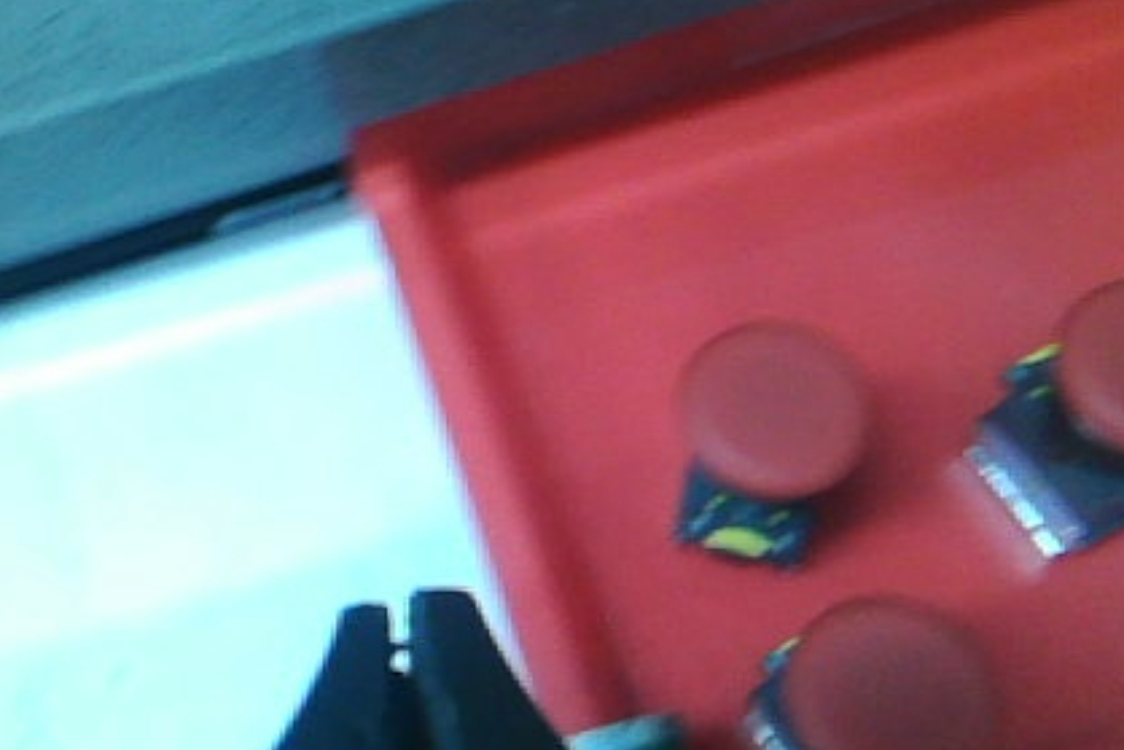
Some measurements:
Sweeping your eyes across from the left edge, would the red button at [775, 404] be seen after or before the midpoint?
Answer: After
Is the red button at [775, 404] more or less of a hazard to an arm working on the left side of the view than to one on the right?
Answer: Less
